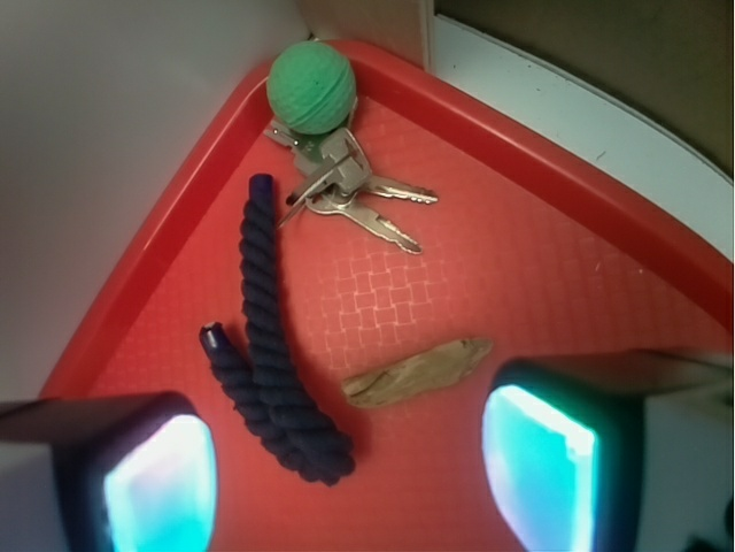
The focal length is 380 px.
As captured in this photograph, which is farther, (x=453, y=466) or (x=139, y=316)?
(x=139, y=316)

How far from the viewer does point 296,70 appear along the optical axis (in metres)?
0.158

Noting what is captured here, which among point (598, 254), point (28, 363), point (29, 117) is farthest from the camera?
point (28, 363)

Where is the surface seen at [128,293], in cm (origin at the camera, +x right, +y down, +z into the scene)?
(-12.2, 0.7, 20.4)

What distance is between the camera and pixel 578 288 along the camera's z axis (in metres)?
0.159

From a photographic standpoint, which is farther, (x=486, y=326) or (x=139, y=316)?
(x=139, y=316)

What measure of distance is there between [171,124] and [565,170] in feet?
0.593

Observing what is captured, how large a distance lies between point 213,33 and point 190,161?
0.203ft

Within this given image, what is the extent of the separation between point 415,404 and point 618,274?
10.4 cm

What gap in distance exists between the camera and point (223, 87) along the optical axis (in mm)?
188

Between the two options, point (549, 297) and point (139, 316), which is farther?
point (139, 316)

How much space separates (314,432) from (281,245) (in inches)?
3.63

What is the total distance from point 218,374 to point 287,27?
0.587ft

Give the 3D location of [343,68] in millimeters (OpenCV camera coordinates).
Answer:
(-2, -93, 162)

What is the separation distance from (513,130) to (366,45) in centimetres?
8.0

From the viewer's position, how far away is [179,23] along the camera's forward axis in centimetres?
15.3

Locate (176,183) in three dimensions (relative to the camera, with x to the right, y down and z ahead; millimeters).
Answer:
(-91, -52, 197)

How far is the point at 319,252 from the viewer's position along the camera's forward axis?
187mm

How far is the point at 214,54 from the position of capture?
0.570ft

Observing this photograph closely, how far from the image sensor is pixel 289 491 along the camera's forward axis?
178mm

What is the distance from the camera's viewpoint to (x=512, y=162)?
16.3 centimetres

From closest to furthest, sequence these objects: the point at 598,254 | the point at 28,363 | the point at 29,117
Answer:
the point at 29,117, the point at 598,254, the point at 28,363

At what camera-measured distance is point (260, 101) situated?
0.634 ft
